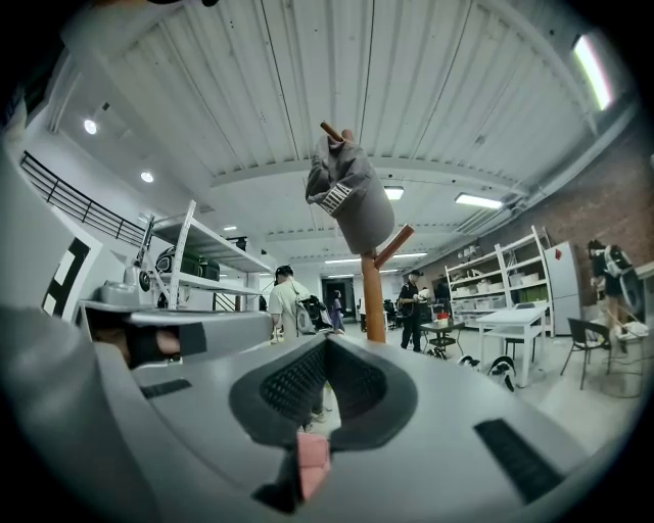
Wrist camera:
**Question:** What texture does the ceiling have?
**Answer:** Ridged, with long parallel lines

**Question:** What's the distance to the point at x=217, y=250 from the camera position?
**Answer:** 1.43 meters.

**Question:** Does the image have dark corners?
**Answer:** Yes, the corners are black because of the round, wide-angle view.

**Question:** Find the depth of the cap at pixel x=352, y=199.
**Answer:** 0.24 meters.

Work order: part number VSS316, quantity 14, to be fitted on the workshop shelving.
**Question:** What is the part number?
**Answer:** The part number is VSS316.

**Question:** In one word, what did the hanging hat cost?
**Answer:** Unknown; a photo can't show its price.

